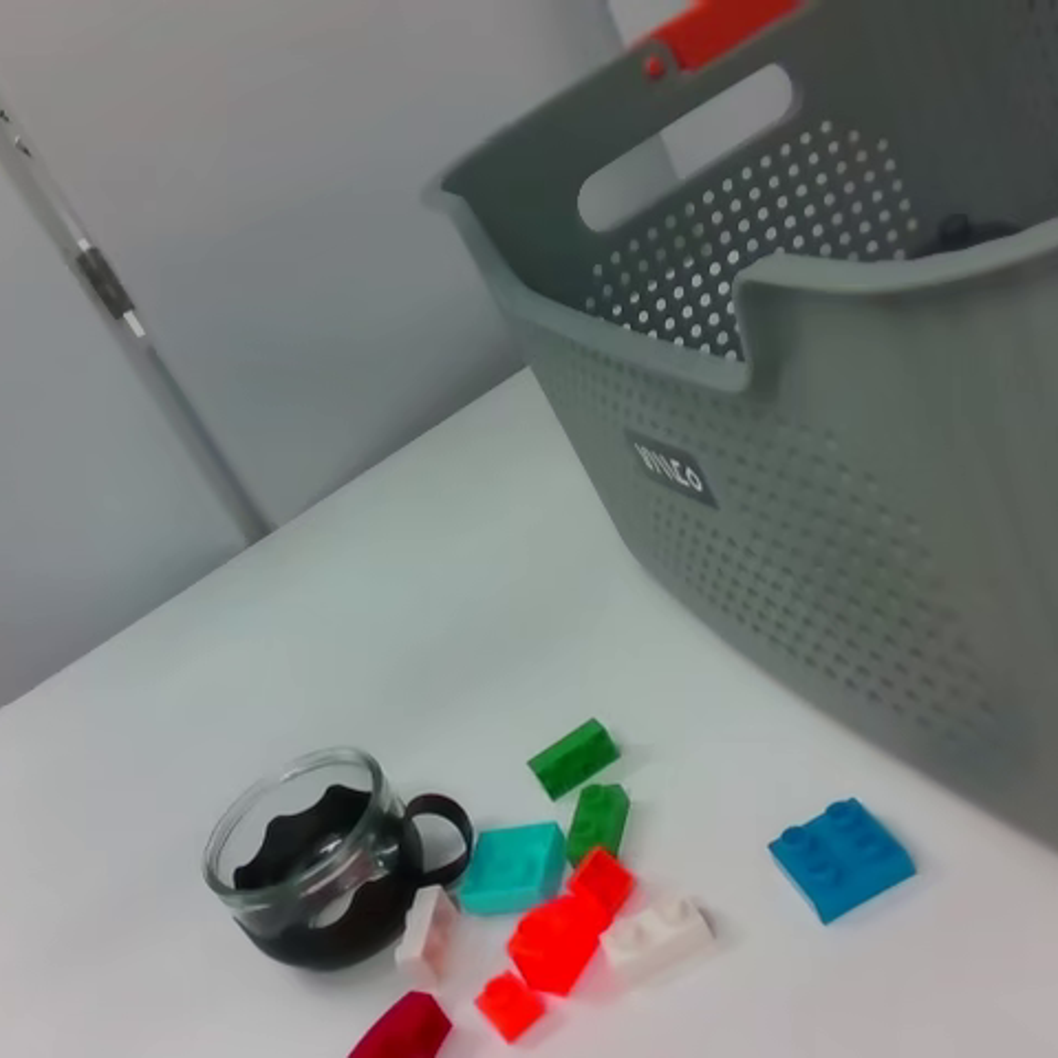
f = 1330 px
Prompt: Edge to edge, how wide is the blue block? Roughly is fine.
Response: Approx. 3 centimeters.

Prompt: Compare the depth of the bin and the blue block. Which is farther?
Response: The blue block.

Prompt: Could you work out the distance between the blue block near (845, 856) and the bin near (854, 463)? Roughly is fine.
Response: Approx. 13 centimeters.

